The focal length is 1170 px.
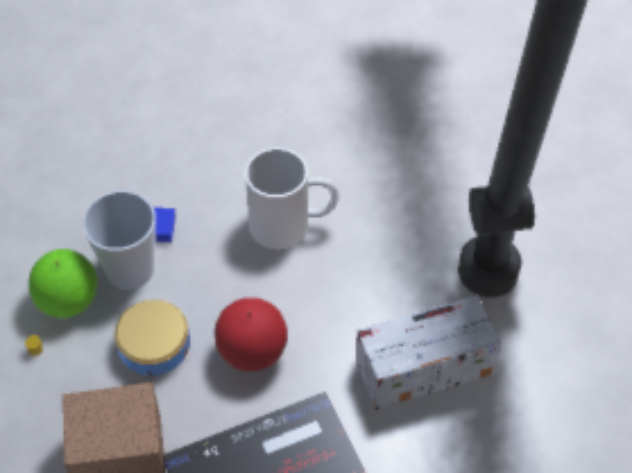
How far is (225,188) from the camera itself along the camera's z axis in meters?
1.494

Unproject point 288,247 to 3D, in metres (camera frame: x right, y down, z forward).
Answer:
(-0.034, 0.014, 1.442)

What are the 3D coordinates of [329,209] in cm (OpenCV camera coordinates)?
(1.6, -3.3, 142.7)

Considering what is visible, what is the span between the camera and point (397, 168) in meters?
1.513

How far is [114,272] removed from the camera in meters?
1.368

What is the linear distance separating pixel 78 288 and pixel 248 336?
210 millimetres

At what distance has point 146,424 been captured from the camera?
121.6cm

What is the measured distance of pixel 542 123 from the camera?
1.138m

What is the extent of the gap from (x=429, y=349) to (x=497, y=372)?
0.351 ft

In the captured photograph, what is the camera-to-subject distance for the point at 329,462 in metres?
1.232

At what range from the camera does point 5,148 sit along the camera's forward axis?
1.533 m

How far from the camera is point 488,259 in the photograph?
136.3 centimetres
